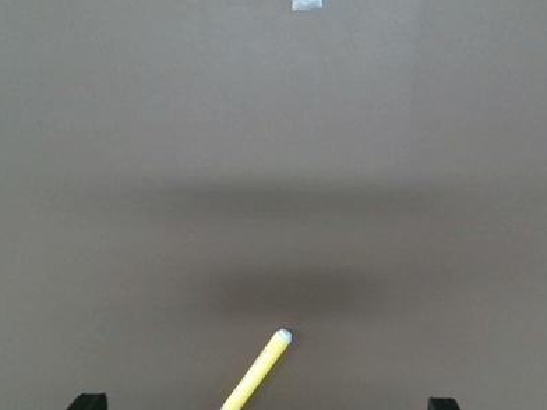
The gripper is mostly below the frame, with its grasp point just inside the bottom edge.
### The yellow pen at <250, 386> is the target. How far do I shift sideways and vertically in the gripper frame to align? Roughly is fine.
Left: 4cm and down: 14cm.

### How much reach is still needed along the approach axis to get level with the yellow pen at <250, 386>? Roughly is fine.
32cm.

